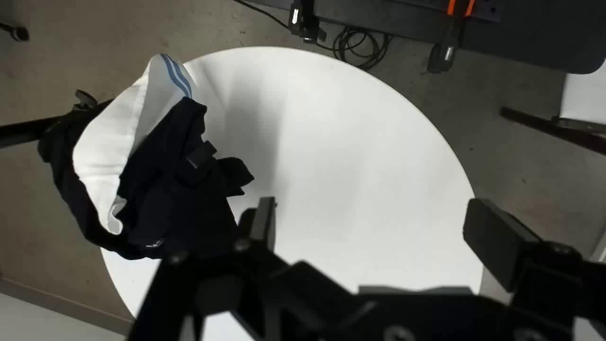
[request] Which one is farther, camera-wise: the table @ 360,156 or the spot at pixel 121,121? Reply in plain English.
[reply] Comparing the spot at pixel 121,121 and the table @ 360,156, the more distant object is the table @ 360,156.
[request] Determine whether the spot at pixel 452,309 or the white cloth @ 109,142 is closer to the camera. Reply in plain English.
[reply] Weighing the spot at pixel 452,309 against the white cloth @ 109,142 for camera distance, the nearer is the spot at pixel 452,309.
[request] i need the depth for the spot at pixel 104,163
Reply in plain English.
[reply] The spot at pixel 104,163 is at a depth of 49.3 cm.
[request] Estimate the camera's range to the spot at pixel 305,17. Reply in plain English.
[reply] The distance between the lens and the spot at pixel 305,17 is 48.5 cm.
